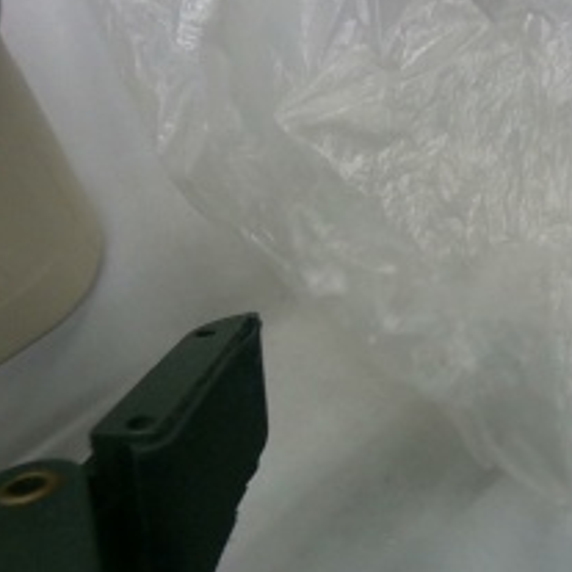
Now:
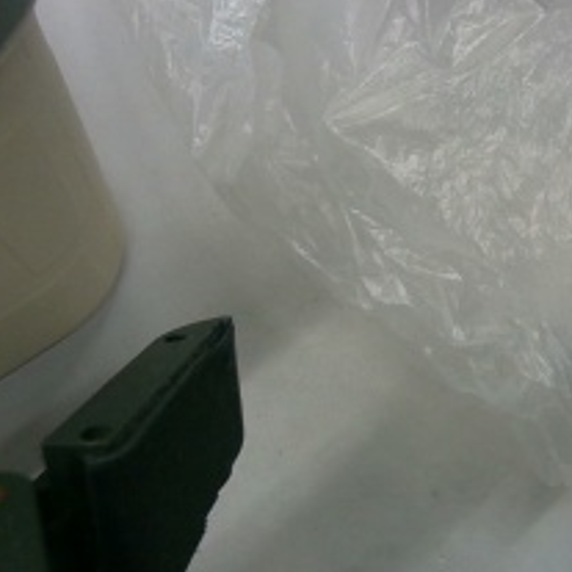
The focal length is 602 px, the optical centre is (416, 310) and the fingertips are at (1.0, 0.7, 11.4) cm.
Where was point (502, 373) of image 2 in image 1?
[437, 363]
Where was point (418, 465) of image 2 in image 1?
[370, 452]
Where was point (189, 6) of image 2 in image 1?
[159, 9]
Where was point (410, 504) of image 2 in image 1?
[363, 489]
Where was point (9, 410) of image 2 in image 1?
out of view
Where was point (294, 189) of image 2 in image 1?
[258, 185]
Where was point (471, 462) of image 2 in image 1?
[419, 450]
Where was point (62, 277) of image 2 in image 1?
[39, 279]
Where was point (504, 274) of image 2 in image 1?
[438, 271]
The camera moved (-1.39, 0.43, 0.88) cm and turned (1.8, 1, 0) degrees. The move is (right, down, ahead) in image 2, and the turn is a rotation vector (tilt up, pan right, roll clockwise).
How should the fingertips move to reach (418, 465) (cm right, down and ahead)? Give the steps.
In image 1: (370, 452)
Lens distortion: small
Without the rotation = (370, 452) rotated by (-1.8, -1, 0) degrees = (359, 472)
Shift in x = 359 - 418 = -59 px
Pixels from centre = 359 - 416 = -57 px
Depth = (focal length * move right - pixels from centre * move ahead) / shift = (602 * (-1.39) - (-57) * 0.88) / (-59) = (-836.78 - (-50.16)) / (-59) = -786.62 / (-59) = 13.3 cm
Right of the camera = (x - centre x) * depth / focal length = (418 - 416) * 13.3 / 602 = 0.0 cm
Down from the camera = (y - centre y) * depth / focal length = (465 - 310) * 13.3 / 602 = 3.4 cm
Offset = (right, down, depth) - fingertips = (0.0, 3.4, 13.3) - (1.0, 0.7, 11.4) = (-1.0, 2.7, 1.9) cm
If I closed now, would that point be between the fingertips? no
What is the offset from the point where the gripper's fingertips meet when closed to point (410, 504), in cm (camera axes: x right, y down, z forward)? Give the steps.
In image 1: (363, 489)
Lens distortion: small
Without the rotation = (363, 489) rotated by (-1.8, -1, 0) degrees = (352, 510)
Shift in x = 352 - 410 = -58 px
Pixels from centre = 352 - 416 = -64 px
Depth = (focal length * move right - pixels from centre * move ahead) / shift = (602 * (-1.39) - (-64) * 0.88) / (-58) = (-836.78 - (-56.32)) / (-58) = -780.46 / (-58) = 13.5 cm
Right of the camera = (x - centre x) * depth / focal length = (410 - 416) * 13.5 / 602 = -0.1 cm
Down from the camera = (y - centre y) * depth / focal length = (504 - 310) * 13.5 / 602 = 4.4 cm
Offset = (right, down, depth) - fingertips = (-0.1, 4.4, 13.5) - (1.0, 0.7, 11.4) = (-1.1, 3.7, 2.1) cm
If I closed now, would that point be between the fingertips? no
